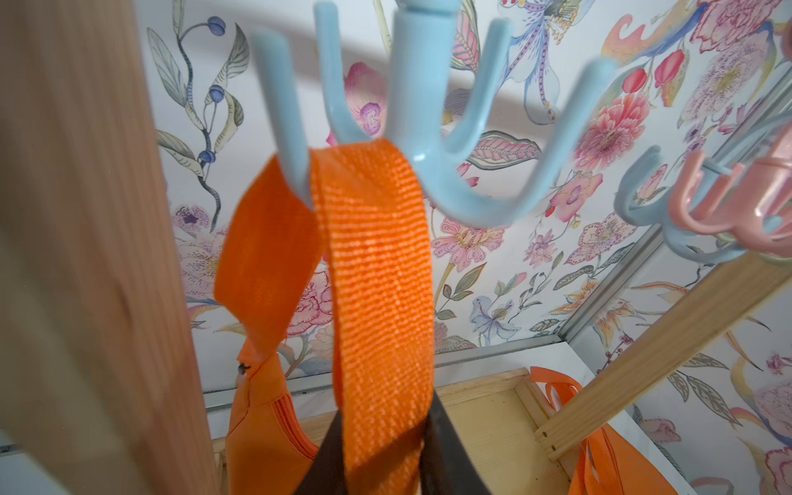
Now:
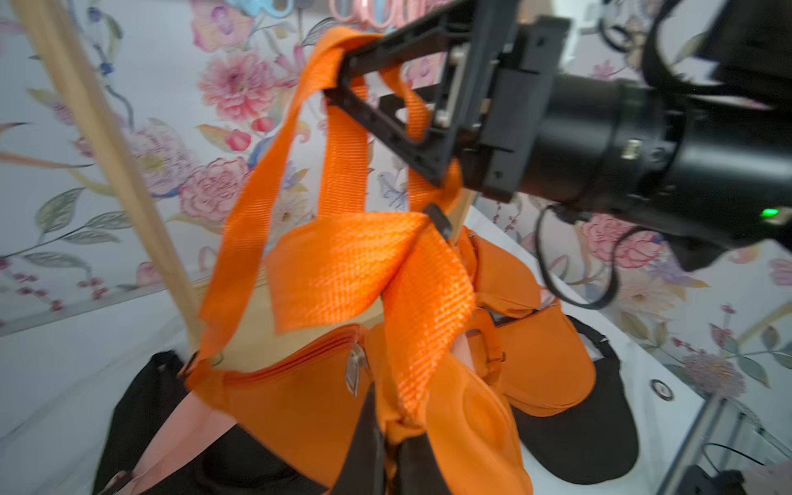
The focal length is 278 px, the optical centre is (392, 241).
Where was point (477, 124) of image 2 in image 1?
out of view
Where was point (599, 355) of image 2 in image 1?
out of view
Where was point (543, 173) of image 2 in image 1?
moved
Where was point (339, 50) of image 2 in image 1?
moved
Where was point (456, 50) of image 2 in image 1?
moved
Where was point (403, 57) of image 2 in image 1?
moved
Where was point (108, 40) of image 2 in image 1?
[222, 126]
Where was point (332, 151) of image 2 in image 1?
moved
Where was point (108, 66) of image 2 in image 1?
[211, 156]
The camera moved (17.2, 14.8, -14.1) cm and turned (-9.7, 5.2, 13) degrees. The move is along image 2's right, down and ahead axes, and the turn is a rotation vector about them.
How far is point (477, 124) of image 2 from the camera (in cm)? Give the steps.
Same point in image 1: out of view, so can't triangulate
Estimated depth ≈ 10.7 cm
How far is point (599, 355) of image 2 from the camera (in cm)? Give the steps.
Same point in image 1: out of view, so can't triangulate
Estimated depth ≈ 58.4 cm
